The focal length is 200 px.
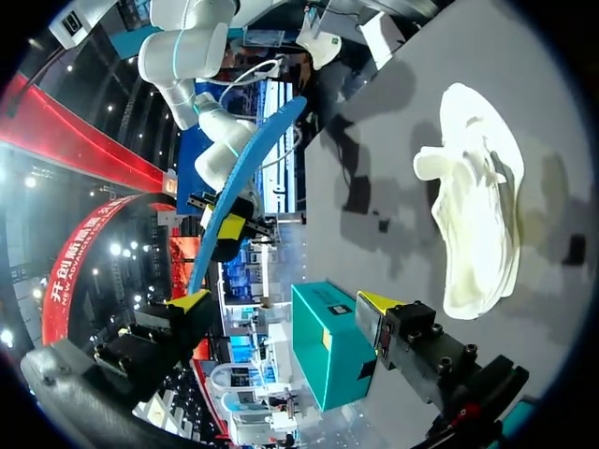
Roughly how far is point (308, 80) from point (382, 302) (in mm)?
3839

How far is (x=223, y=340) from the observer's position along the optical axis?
559.8cm

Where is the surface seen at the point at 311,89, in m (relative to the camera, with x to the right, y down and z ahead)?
(0.307, -2.319, 2.837)

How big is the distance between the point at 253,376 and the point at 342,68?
290.99 inches

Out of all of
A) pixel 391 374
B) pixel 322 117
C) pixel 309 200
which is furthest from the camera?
pixel 322 117

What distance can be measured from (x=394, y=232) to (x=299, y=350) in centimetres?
61.9

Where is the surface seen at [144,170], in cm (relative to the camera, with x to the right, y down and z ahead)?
(-405.7, -145.5, 414.9)

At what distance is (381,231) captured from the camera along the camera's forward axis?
0.430 metres

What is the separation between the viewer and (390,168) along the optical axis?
1.262 ft

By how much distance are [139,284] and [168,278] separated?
1090 mm

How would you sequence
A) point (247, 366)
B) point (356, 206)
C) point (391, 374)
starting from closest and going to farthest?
point (391, 374), point (356, 206), point (247, 366)

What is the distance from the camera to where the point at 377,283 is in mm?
435

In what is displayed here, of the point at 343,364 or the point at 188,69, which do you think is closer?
the point at 188,69

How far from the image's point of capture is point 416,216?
31.7 centimetres

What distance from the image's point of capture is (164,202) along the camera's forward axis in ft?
17.465

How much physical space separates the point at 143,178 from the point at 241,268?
163.32 inches

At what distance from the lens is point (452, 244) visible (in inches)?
6.52

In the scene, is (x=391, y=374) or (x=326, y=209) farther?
(x=326, y=209)

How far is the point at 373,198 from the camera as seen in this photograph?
1.493 feet

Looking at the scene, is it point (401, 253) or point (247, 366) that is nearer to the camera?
point (401, 253)

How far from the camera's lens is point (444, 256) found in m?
0.253

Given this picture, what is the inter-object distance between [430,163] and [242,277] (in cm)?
654.8

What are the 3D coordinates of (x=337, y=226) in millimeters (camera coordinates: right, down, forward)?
(149, 10, 662)
